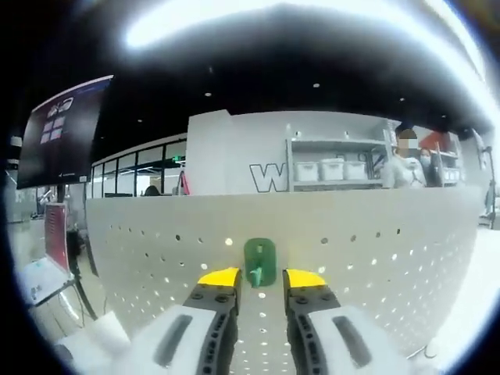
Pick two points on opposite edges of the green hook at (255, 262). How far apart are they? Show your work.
Physical span ~ 2.5 cm
Opposite edges: (244, 262), (276, 262)
Span in pixels = 276 - 244 = 32 px
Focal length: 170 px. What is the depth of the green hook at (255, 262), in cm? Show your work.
Depth = focal length * physical span / span in pixels = 170 * 2.5 / 32 = 13.3 cm
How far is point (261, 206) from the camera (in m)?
0.12
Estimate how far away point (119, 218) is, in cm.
14.7
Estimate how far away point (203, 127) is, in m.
2.66
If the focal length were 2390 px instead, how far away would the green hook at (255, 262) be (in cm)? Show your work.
Depth = focal length * physical span / span in pixels = 2390 * 2.5 / 32 = 186.7 cm
